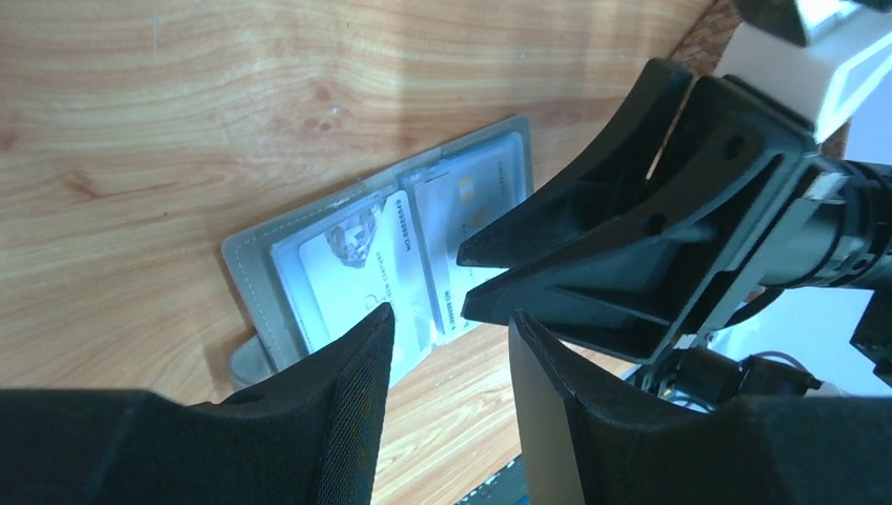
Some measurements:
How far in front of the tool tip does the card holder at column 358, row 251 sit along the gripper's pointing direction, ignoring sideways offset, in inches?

1.6 inches

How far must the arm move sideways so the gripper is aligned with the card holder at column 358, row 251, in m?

Left: 0.040 meters

